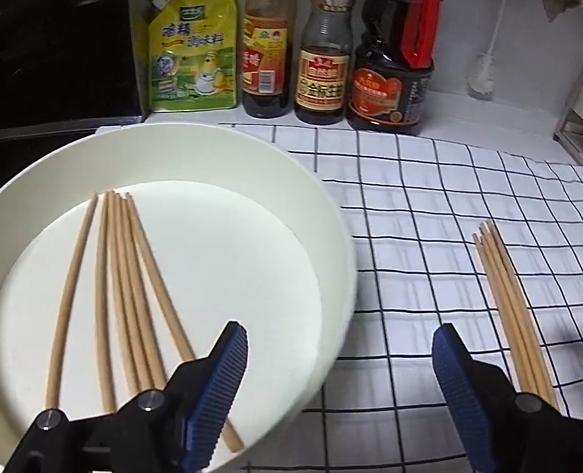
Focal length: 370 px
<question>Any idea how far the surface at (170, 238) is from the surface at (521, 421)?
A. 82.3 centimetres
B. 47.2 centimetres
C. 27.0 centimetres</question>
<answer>C</answer>
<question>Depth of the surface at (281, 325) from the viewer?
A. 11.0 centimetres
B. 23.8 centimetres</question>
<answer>B</answer>
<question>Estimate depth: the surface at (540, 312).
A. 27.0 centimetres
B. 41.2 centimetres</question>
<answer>A</answer>
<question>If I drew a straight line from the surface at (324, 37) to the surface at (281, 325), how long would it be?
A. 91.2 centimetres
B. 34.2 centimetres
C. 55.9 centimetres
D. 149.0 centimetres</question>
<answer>B</answer>
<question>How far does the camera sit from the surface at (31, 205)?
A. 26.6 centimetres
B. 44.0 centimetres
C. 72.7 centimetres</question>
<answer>A</answer>
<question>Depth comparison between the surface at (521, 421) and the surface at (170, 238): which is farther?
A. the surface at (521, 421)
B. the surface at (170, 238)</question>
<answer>B</answer>
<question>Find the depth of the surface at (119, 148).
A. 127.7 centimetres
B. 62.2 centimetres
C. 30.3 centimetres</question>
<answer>C</answer>
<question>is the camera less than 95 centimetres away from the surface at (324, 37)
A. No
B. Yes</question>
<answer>B</answer>
